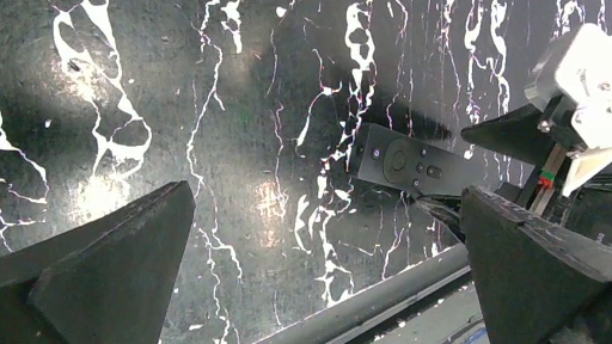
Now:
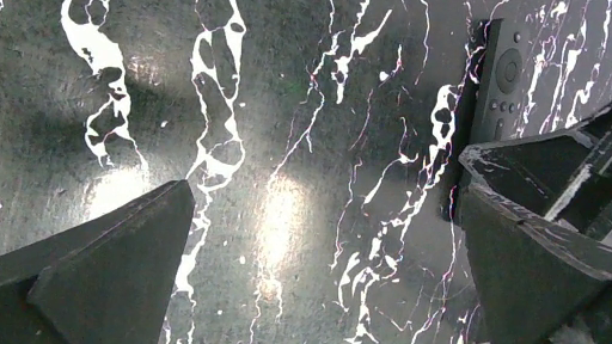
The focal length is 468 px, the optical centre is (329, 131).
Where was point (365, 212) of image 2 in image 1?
[300, 154]
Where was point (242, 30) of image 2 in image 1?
[103, 2]
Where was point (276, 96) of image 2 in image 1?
[167, 62]
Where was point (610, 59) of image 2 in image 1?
out of view
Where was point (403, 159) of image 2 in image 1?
[327, 91]
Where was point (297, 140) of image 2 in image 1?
[204, 102]
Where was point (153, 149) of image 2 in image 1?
[45, 153]
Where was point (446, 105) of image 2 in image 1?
[358, 25]
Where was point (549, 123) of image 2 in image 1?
[473, 16]
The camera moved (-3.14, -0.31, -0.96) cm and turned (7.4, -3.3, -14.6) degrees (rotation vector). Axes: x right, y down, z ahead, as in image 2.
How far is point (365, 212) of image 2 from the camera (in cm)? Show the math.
Match in image 1: (300, 154)
Lens distortion: small
With the camera's turn undone = (300, 154) rotated by (-7.4, 3.3, 14.6) degrees = (314, 210)
Shift in x = 314 - 365 = -51 px
Pixels from centre = 314 - 329 = -15 px
Depth = (focal length * move right - pixels from centre * move ahead) / shift = (468 * (-3.14) - (-15) * (-0.96)) / (-51) = (-1469.52 - 14.4) / (-51) = -1483.92 / (-51) = 29.1 cm
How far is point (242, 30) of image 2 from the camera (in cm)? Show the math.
Match in image 1: (103, 2)
Lens distortion: small
With the camera's turn undone = (103, 2) rotated by (-7.4, 3.3, 14.6) degrees = (172, 21)
Shift in x = 172 - 242 = -70 px
Pixels from centre = 172 - 329 = -157 px
Depth = (focal length * move right - pixels from centre * move ahead) / shift = (468 * (-3.14) - (-157) * (-0.96)) / (-70) = (-1469.52 - 150.72) / (-70) = -1620.24 / (-70) = 23.1 cm
